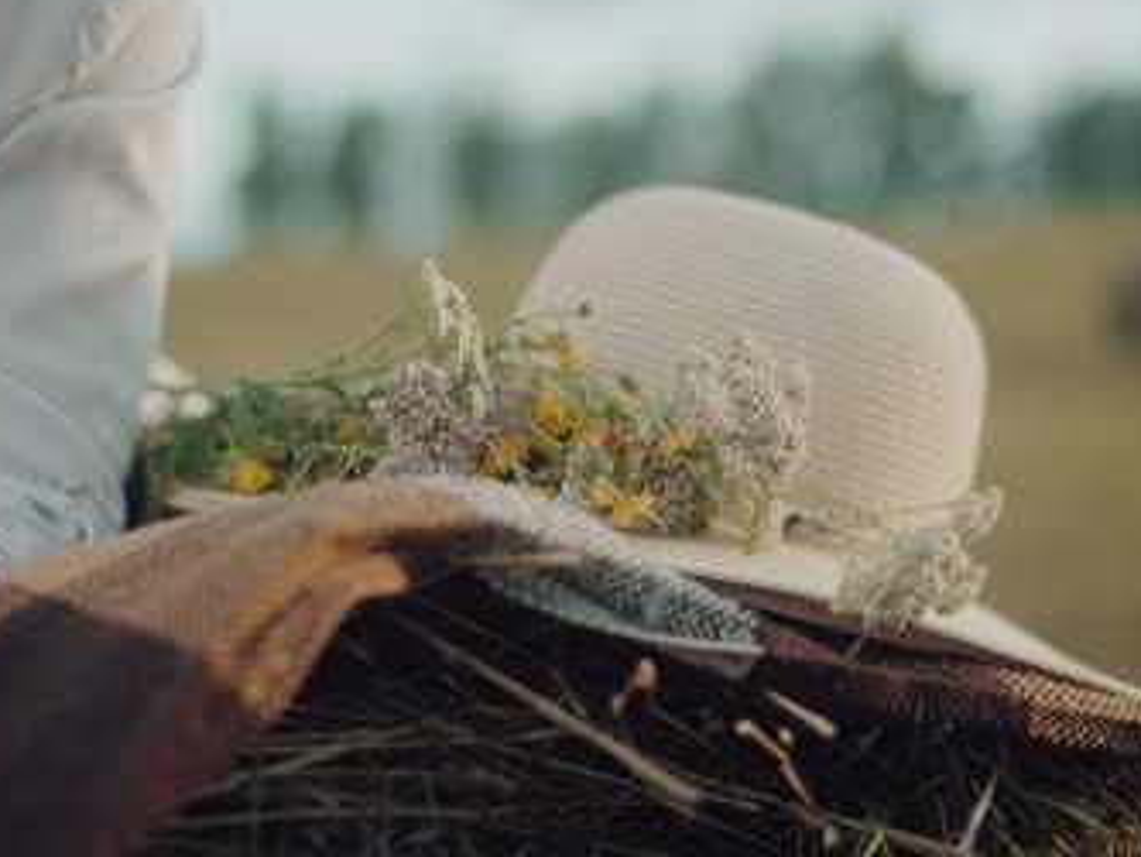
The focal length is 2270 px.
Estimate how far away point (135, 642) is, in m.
0.634
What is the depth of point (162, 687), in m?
0.618
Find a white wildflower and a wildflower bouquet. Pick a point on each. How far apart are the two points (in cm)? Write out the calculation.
White wildflower: at (752, 426), depth ≈ 81.2 cm
Wildflower bouquet: at (556, 440), depth ≈ 82.8 cm
Gap across the image ≈ 7.0 cm
Depth gap = 82.8 - 81.2 = 1.6 cm
Straight-line distance = sqrt(gap across the image^2 + depth gap^2) = sqrt(7.0^2 + 1.6^2) = 7.2 cm
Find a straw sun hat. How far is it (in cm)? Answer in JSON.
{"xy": [854, 382], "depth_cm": 95.4}
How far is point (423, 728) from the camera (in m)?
0.693
